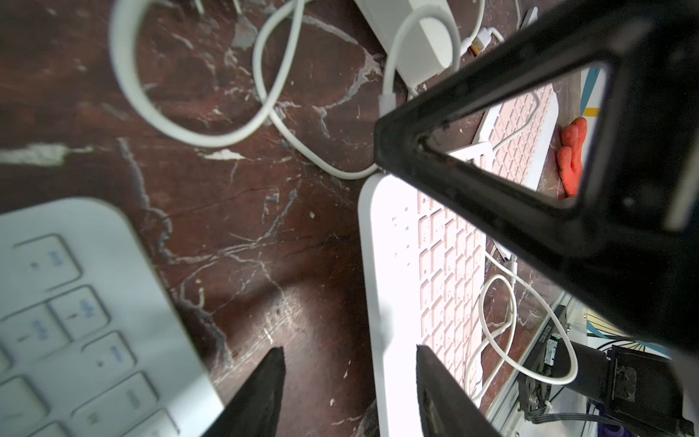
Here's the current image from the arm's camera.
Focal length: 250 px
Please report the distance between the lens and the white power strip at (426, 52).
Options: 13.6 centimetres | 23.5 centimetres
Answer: 13.6 centimetres
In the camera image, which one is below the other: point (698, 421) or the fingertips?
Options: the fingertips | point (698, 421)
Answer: point (698, 421)
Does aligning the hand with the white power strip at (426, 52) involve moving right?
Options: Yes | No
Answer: Yes
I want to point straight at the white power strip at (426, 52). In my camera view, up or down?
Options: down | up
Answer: up
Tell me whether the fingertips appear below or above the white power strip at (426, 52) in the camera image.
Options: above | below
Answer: below
